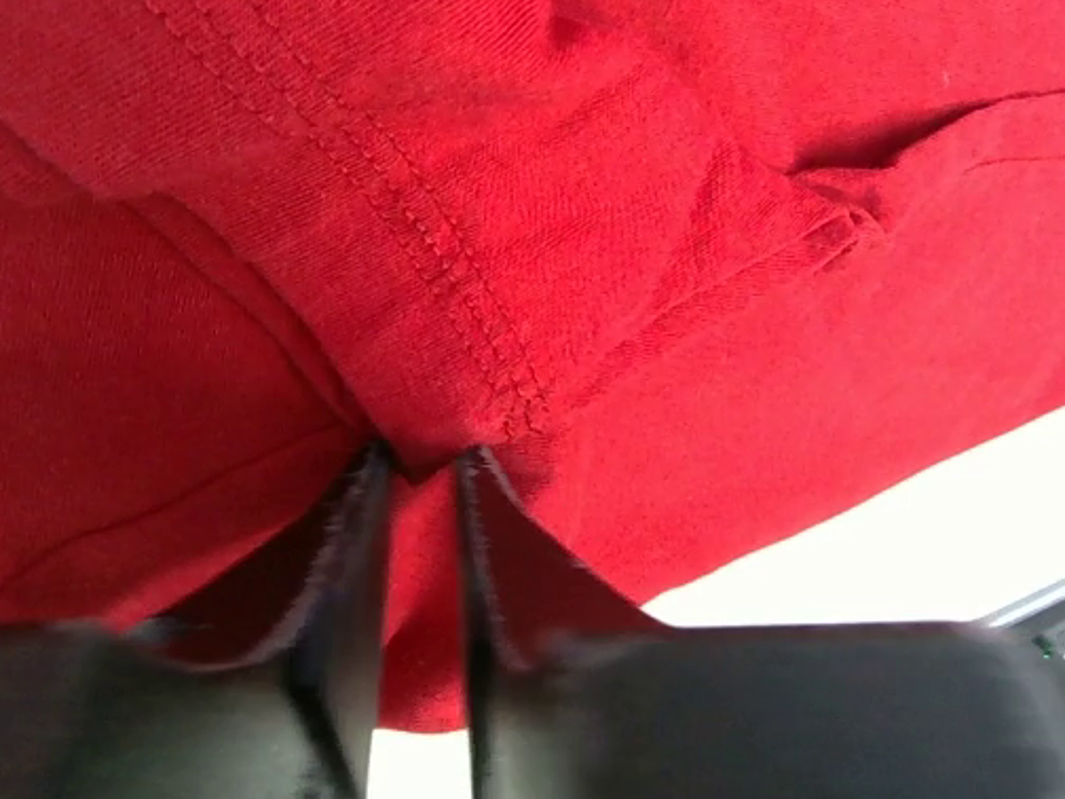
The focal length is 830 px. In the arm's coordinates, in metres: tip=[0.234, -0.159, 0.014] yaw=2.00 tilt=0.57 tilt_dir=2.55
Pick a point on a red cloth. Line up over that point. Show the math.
Red cloth: pixel (664, 151)
Spot straight below the gripper: (424, 447)
Offset right in the image ≈ 0.041 m
Offset up in the image ≈ 0.051 m
Image right, in the arm's axes = (cos(yaw), sin(yaw)) = (cos(2.00), sin(2.00)) = (-0.416, 0.909)
Image up, in the arm's axes = (-sin(yaw), cos(yaw)) = (-0.909, -0.416)
Move = offset right × image right + offset up × image up = 0.041 × (-0.416, 0.909) + 0.051 × (-0.909, -0.416) = (-0.063, 0.016) m
New position = tip + move = (0.234, -0.159) + (-0.063, 0.016) = (0.171, -0.143) m
Distance to move = √((-0.063)² + 0.016²) = 0.065 m
Already lined up (within 0.02 m)? 0.065 ≥ 0.02, so no
